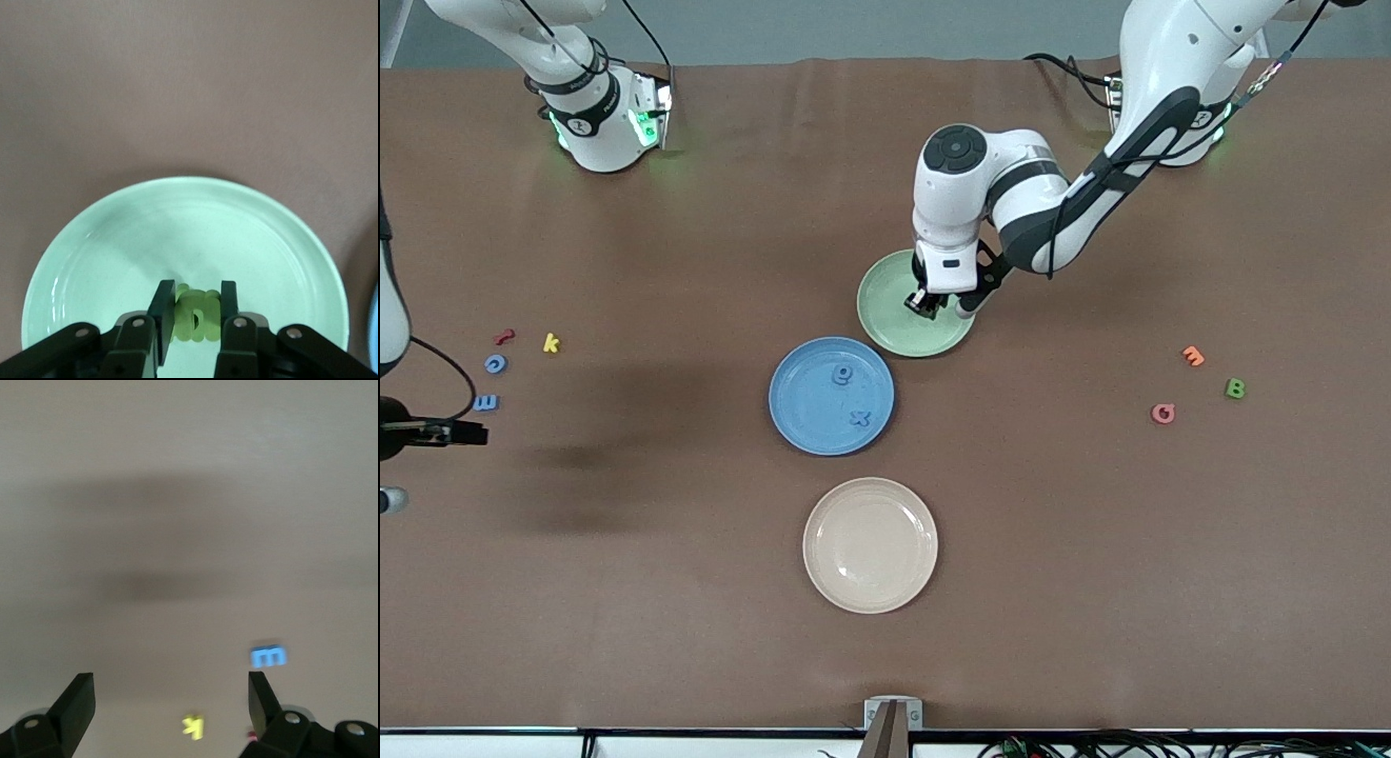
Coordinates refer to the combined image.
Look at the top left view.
The green plate at 117,255 is at a depth of 0.208 m.
Judging by eye, the green letter at 196,314 is 0.154 m from the camera.
The camera sees the spot at pixel 50,187 at a depth of 0.210 m.
The distance from the camera to the spot at pixel 196,228 is 0.204 m.
Measured point to point, the green plate at 117,255 and the spot at pixel 118,205 are 0.039 m apart.
From the viewpoint of this photo, the spot at pixel 118,205 is 0.188 m away.
The z-distance from the camera to the spot at pixel 117,195 is 0.179 m.
